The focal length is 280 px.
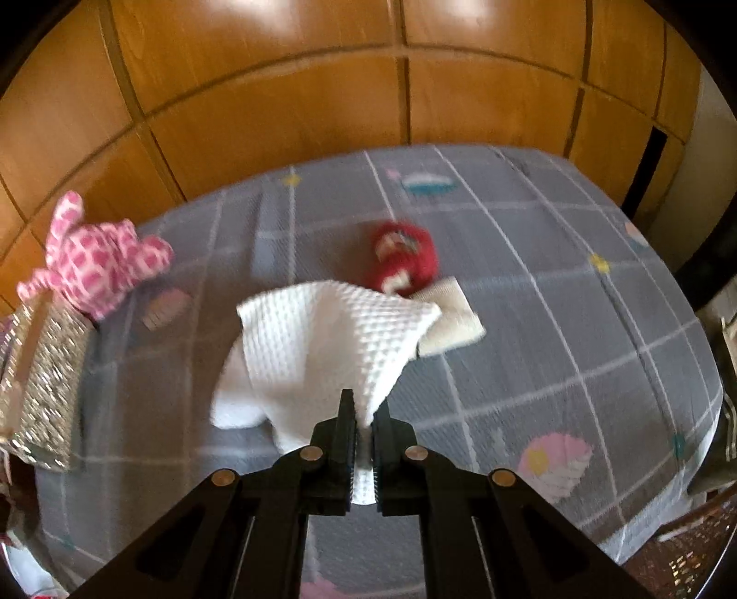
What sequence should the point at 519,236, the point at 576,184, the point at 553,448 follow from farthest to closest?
the point at 576,184, the point at 519,236, the point at 553,448

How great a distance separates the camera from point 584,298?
202 millimetres

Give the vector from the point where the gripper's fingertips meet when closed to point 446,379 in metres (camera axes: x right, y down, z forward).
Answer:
(0.055, 0.002, 0.051)

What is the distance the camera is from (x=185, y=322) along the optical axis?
227 mm

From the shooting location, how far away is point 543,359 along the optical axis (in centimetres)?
17.9

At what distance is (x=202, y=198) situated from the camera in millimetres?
353

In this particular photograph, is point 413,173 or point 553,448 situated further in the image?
point 413,173

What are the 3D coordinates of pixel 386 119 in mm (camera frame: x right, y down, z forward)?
(38, -308, 351)

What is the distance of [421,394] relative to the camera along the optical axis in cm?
17.7

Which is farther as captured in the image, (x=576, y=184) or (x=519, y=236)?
(x=576, y=184)

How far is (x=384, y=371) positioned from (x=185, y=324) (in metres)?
0.210

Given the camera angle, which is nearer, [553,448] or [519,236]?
[553,448]

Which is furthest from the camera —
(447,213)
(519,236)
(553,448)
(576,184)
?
(576,184)

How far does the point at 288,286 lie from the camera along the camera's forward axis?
23.8 cm

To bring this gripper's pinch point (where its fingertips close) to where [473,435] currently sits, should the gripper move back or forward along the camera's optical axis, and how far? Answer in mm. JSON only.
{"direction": "forward", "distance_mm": 28}

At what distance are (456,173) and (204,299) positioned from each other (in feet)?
1.087

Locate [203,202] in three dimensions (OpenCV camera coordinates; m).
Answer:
(-0.235, -0.177, 0.346)

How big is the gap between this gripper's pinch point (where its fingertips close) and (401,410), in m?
0.053

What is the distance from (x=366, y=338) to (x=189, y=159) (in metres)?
0.425

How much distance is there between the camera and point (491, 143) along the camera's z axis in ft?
1.311

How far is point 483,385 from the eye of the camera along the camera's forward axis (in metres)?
0.175

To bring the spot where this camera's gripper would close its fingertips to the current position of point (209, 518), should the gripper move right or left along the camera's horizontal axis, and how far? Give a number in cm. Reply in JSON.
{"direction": "left", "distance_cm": 3.7}

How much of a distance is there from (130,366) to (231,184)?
317mm

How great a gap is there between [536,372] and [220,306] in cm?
26.5

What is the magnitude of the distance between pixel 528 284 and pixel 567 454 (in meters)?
0.145

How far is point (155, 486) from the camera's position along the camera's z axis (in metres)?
0.144

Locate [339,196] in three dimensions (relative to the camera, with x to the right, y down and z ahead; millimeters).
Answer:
(-26, -145, 304)
